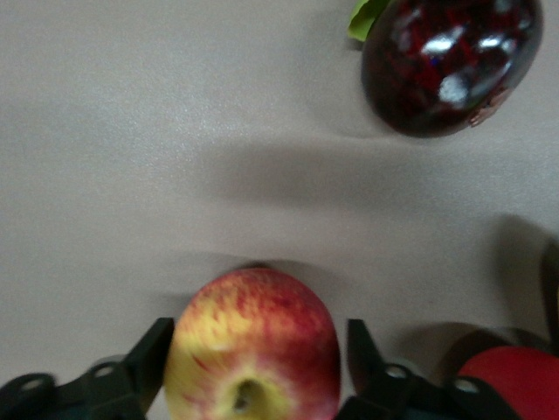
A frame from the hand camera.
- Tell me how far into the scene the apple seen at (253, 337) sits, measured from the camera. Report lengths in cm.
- 11.8 cm
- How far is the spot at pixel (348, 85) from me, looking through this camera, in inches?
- 6.4 in
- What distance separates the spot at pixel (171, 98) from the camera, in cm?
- 16.6 cm
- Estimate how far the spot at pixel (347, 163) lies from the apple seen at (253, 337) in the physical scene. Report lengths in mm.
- 95 mm
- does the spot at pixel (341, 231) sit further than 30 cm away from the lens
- no
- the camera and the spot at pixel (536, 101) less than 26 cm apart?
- yes
